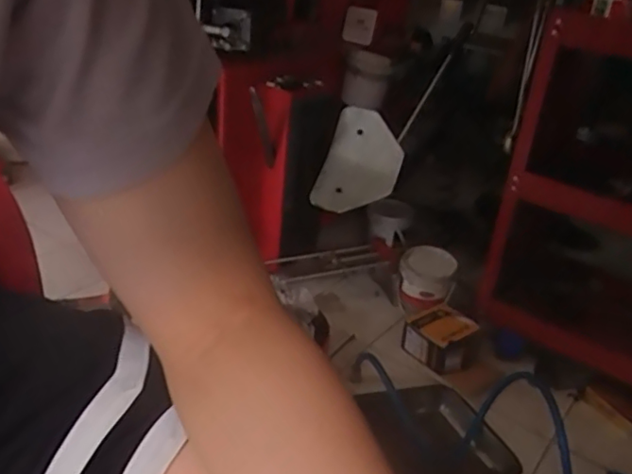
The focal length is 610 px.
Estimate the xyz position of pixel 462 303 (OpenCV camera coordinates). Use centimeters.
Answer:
(33.3, 15.1, 137.4)

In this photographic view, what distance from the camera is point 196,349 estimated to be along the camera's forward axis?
1.020 feet

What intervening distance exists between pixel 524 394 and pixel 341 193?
20.34 inches

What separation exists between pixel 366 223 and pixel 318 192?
1.085ft

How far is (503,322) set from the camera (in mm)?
1263

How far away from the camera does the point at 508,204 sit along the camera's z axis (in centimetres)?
115.0

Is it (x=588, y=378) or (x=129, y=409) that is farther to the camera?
(x=588, y=378)

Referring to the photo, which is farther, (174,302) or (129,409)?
(129,409)

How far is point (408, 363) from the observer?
1.246 metres

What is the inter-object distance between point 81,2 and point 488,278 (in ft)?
3.954

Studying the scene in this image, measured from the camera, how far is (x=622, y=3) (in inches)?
37.08

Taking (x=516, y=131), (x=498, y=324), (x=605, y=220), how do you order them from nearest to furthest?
(x=605, y=220) → (x=516, y=131) → (x=498, y=324)

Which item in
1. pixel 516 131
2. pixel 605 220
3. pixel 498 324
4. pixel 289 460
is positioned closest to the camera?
pixel 289 460

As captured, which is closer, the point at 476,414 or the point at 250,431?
the point at 250,431

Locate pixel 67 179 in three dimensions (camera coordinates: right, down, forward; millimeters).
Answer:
(-105, -24, 257)

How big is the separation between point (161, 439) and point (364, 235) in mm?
1237

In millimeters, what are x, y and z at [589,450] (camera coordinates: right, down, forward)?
(497, 389, 1100)

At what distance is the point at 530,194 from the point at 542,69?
0.220m

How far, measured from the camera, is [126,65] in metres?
0.246

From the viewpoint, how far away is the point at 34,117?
249 mm

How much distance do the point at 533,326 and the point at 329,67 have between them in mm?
736

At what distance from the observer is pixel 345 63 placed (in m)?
1.399

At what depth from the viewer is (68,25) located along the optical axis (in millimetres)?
224
